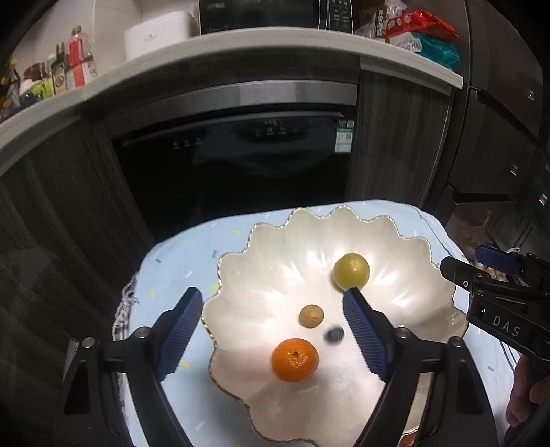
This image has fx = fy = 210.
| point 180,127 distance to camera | 39 centimeters. |
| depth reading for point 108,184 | 41 centimeters. |
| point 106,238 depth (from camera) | 41 centimeters. |
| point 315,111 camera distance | 40 centimeters. |
